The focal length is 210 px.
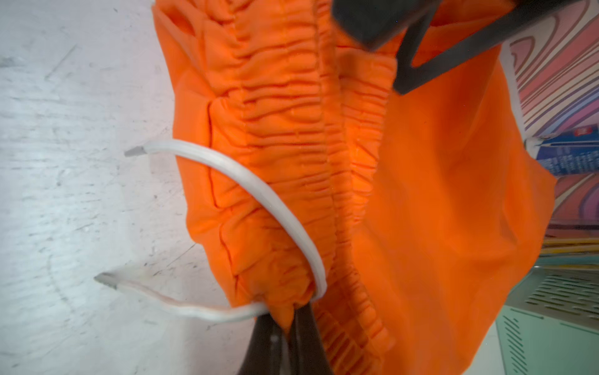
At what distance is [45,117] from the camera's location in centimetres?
9.4

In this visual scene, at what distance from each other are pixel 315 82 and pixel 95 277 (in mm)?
125

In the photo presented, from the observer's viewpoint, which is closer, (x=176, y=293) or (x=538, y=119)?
(x=176, y=293)

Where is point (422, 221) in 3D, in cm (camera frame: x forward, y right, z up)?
(19.3, 12.0, -2.9)

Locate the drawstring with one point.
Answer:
(259, 195)

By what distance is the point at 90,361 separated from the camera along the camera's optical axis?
0.093 m

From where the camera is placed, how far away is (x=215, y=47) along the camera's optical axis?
7.2cm

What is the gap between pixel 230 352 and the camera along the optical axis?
0.120 meters

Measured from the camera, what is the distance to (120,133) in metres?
0.106

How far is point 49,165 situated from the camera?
0.093m

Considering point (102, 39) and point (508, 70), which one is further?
point (508, 70)

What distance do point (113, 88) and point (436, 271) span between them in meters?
0.274

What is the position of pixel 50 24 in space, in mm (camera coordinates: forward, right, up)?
(98, -113, 71)

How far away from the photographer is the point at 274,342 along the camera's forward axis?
2.54 inches

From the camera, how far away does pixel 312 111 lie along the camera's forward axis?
0.075m

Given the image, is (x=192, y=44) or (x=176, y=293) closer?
(x=192, y=44)

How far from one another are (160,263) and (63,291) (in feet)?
0.121

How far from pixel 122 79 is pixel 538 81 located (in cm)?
61.5
